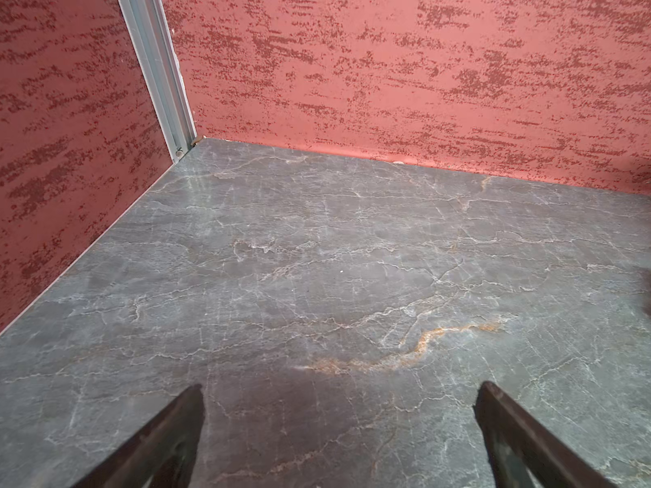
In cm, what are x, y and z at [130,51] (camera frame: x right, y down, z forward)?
(-24.3, -22.6, 35.7)

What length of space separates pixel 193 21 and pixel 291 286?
352mm

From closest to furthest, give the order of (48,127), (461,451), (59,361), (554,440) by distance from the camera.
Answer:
(554,440)
(461,451)
(59,361)
(48,127)

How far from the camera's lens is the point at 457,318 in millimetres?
228

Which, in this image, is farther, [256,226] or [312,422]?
[256,226]

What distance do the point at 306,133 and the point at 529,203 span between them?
332 mm

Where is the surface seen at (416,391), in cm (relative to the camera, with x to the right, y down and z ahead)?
(6.4, 9.5, 18.7)

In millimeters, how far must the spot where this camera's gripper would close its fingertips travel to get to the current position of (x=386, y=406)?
106

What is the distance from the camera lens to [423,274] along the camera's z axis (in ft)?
0.852

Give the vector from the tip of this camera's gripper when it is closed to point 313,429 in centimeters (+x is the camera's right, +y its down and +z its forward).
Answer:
(-1.1, 5.7, 7.7)

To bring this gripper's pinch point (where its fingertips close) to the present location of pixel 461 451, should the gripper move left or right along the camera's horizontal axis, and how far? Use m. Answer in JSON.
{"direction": "right", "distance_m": 0.079}

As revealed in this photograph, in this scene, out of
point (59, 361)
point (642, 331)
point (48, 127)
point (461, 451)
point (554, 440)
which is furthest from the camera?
point (48, 127)

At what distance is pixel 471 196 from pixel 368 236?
0.553ft

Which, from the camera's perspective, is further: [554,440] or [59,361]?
[59,361]

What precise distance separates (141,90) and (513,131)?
520mm

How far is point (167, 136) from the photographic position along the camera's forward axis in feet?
1.417

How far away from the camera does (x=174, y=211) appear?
0.309 m

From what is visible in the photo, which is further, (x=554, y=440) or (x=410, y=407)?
(x=410, y=407)

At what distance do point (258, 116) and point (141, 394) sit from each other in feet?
1.199

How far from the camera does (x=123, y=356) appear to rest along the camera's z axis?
20.0 cm

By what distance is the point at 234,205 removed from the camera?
32.0 cm

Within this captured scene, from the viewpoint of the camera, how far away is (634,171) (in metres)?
0.390

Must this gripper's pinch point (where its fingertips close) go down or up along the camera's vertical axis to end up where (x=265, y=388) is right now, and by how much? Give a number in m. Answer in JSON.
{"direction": "down", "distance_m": 0.040}

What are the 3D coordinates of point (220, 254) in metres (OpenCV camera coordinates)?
(-0.099, 0.010, 0.268)

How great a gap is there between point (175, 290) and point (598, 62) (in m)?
0.524

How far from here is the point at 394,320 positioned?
8.84 inches

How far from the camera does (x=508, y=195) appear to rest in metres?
0.359
